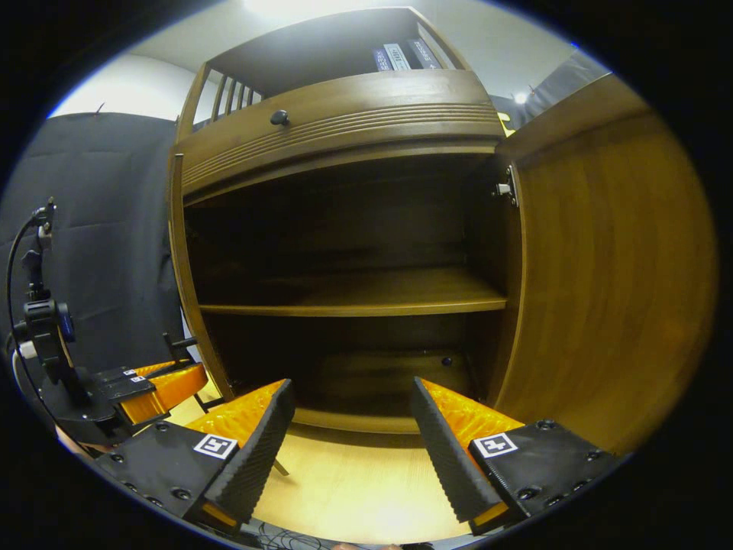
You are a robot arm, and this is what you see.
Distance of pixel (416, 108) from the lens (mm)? Estimated at 196 millimeters.
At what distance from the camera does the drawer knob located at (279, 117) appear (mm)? Close to 216 millimeters.
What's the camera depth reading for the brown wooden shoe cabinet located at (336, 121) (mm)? Around 213 millimeters.
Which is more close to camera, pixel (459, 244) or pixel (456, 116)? Closer: pixel (456, 116)
